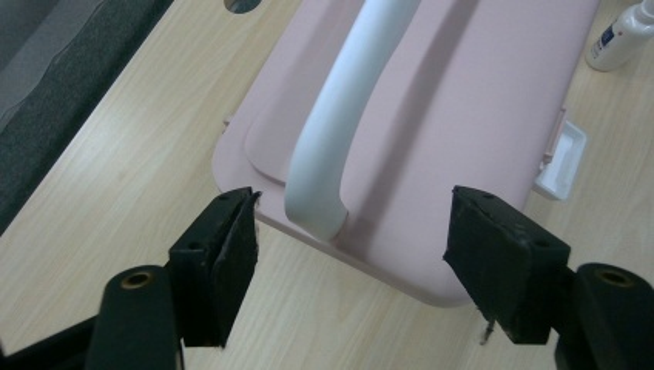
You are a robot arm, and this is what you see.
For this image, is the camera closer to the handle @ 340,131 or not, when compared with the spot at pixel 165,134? yes
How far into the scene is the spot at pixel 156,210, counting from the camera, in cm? roughly 33.8 cm
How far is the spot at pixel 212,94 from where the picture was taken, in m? roughly 0.368 m
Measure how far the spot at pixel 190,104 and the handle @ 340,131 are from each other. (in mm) roughly 317 mm
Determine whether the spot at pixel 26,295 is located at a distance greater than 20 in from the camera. no
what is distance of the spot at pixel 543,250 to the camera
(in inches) roughly 2.6 in
